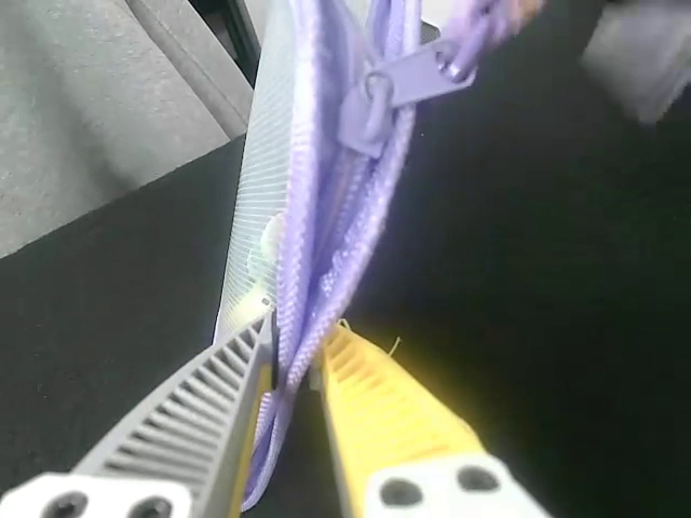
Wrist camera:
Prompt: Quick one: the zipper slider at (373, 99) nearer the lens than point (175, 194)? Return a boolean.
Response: True

